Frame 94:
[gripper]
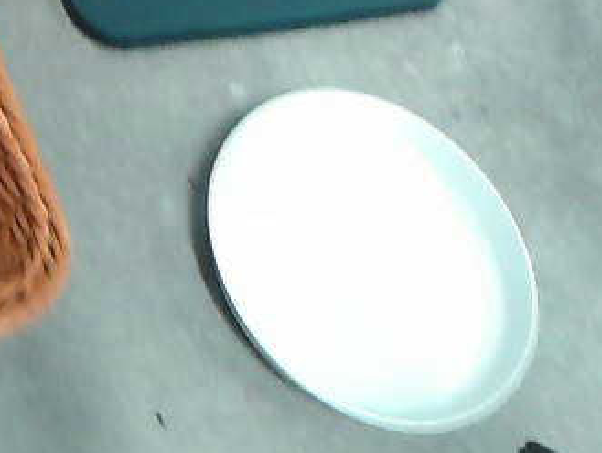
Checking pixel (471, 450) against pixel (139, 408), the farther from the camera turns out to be pixel (471, 450).
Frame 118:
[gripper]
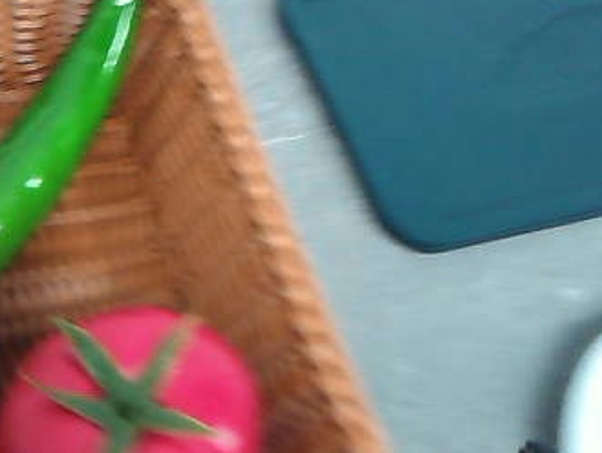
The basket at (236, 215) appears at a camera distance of 0.29 m.
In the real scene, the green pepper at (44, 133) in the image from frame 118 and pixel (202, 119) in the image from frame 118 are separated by 0.06 m, point to point.
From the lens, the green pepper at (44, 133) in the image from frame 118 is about 0.30 m away.
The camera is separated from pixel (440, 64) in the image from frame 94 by 0.54 m.
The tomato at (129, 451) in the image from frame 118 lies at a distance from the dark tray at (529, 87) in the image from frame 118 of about 0.31 m.
